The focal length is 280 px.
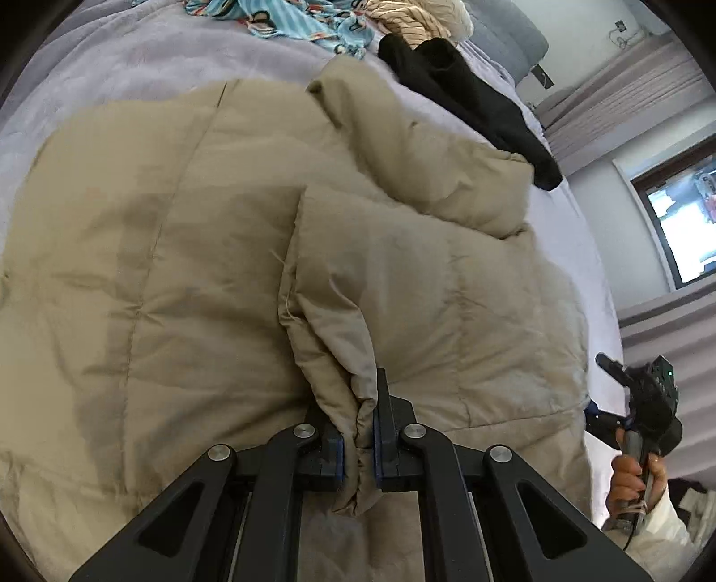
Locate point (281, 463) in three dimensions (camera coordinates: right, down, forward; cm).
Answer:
(-2.0, 4.2, 6.2)

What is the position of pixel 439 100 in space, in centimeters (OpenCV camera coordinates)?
(12.0, -30.4, 31.5)

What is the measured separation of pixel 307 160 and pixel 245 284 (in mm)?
74

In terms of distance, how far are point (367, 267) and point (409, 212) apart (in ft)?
0.22

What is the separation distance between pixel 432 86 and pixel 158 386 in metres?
0.46

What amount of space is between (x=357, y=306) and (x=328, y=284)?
0.053 feet

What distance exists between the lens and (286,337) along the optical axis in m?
0.10

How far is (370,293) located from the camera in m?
0.12

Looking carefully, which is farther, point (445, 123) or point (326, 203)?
point (445, 123)

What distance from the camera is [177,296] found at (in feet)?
0.27

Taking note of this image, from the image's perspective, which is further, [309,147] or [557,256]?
[557,256]

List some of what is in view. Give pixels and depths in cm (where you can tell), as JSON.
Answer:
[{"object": "beige padded jacket", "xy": [156, 268], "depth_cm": 8.1}, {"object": "window", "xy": [684, 223]}, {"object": "pale lilac blanket", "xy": [134, 58]}, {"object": "grey headboard", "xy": [514, 40]}, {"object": "black garment", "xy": [470, 98], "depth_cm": 33.6}]

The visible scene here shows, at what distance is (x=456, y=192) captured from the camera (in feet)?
0.62

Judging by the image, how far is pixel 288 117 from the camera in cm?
12.8

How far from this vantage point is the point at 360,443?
83 mm

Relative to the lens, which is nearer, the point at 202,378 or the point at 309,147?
the point at 202,378

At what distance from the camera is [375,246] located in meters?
0.12

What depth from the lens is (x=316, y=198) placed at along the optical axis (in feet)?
0.37
